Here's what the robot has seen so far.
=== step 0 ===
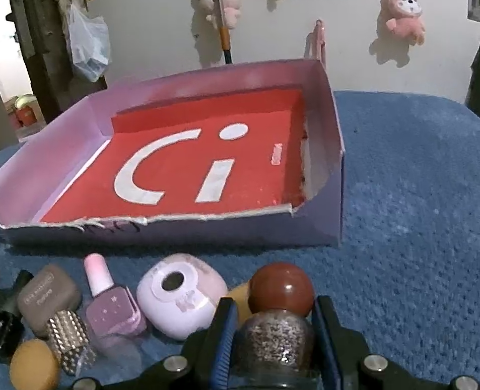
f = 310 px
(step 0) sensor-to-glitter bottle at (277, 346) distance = 9 centimeters
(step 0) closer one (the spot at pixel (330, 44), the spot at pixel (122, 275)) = the spot at pixel (122, 275)
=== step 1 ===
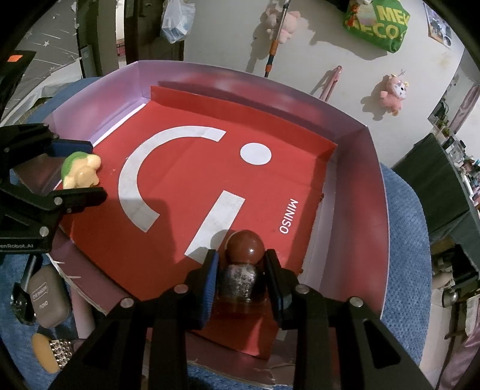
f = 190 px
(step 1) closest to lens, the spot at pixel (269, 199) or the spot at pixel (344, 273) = the spot at pixel (344, 273)
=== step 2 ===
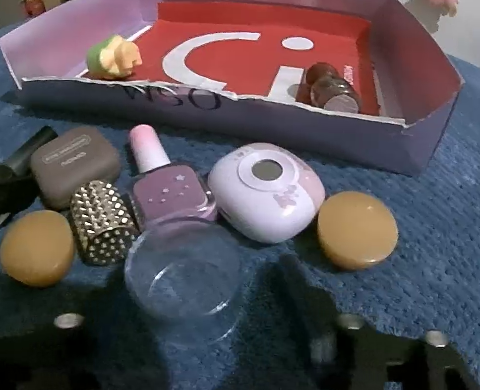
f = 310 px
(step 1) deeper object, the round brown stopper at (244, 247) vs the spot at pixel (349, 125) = the spot at pixel (349, 125)
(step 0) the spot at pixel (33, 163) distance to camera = 30 centimeters
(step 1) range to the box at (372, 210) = 10 centimeters
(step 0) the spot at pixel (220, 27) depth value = 111 centimeters
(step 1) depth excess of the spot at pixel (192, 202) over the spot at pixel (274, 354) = 5 centimeters
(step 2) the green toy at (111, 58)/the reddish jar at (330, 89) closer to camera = the reddish jar
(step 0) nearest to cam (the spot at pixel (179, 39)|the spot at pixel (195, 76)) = the spot at pixel (195, 76)
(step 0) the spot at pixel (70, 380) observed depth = 14 centimeters
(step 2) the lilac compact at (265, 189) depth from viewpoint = 13 centimeters
